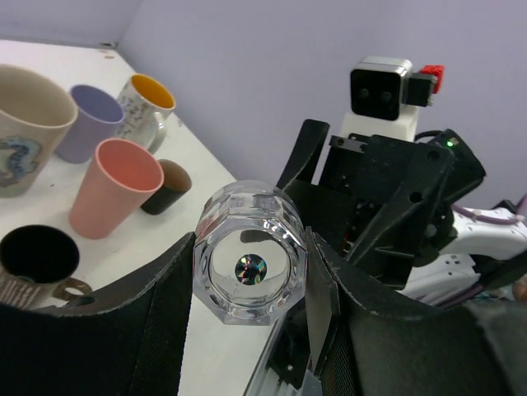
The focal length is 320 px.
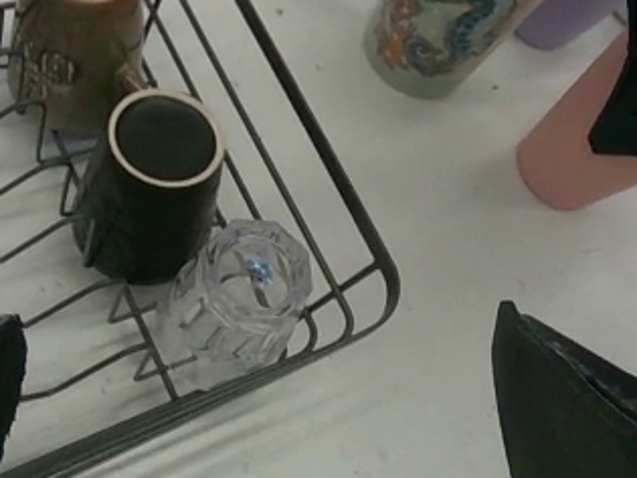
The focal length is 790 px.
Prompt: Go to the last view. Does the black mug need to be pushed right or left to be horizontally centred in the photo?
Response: Right.

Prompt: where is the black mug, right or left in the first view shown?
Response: Left.

